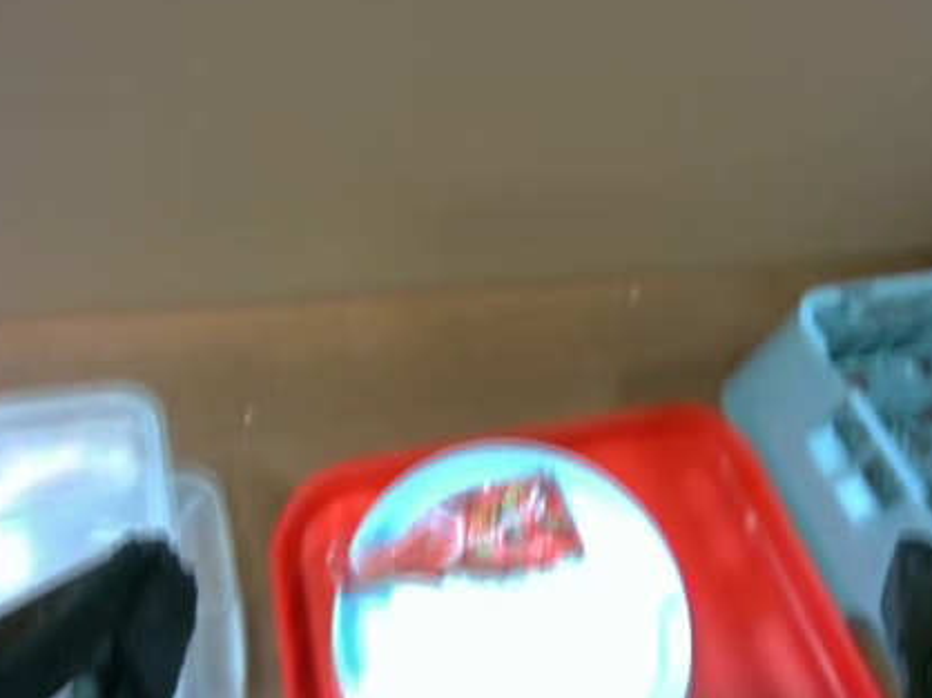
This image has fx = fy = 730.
the red tray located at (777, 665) distance (gripper tips)	37 centimetres
the red wrapper horizontal offset from tool tip	Left: 2 centimetres
TCP to the red wrapper along tool axis	24 centimetres
